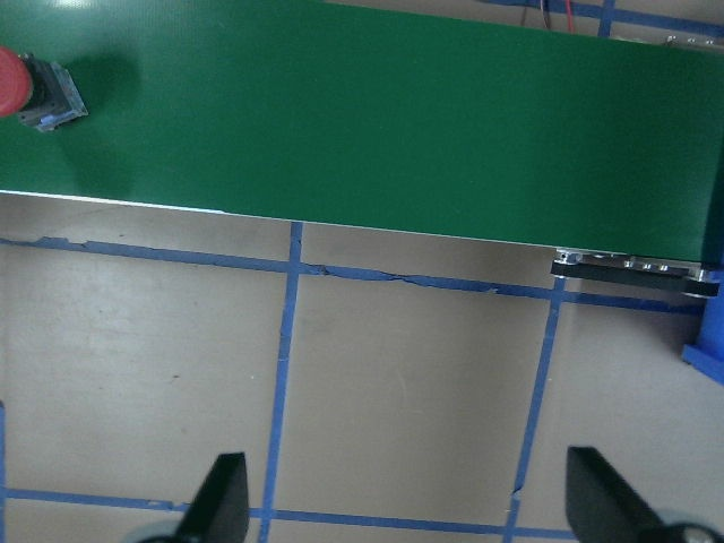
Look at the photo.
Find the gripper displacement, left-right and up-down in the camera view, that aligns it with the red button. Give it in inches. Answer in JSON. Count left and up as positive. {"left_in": 8.4, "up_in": 5.9}
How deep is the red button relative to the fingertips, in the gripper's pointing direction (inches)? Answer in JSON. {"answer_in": 6.2}
